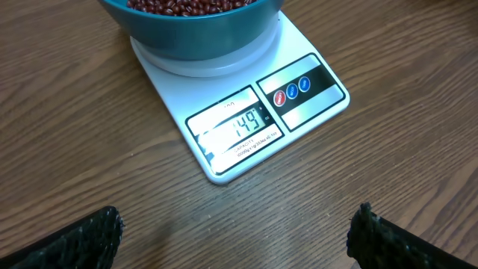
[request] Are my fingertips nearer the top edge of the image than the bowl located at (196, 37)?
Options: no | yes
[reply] no
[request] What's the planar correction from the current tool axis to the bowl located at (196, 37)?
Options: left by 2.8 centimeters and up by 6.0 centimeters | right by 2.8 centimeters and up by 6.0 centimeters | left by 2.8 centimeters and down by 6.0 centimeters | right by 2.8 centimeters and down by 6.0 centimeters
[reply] left by 2.8 centimeters and up by 6.0 centimeters
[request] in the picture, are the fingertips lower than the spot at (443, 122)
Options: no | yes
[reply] yes
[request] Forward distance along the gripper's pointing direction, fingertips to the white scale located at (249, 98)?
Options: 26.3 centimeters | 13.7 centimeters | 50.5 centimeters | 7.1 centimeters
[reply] 13.7 centimeters
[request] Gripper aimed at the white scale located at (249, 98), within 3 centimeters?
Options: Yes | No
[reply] Yes
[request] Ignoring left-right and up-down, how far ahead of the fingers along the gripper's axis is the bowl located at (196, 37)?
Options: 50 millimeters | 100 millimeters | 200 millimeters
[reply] 100 millimeters
